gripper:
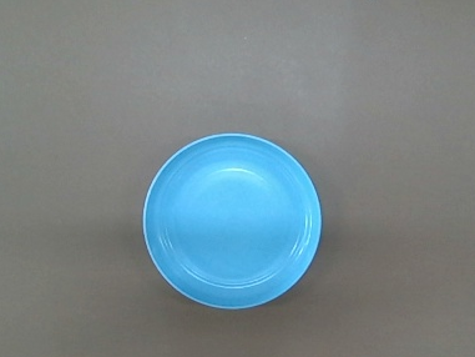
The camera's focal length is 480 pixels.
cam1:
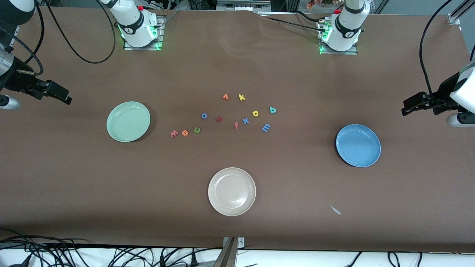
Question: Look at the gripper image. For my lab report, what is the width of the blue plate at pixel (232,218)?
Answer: About 19.7 centimetres.

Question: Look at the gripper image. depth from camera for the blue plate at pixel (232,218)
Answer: About 55.1 centimetres.

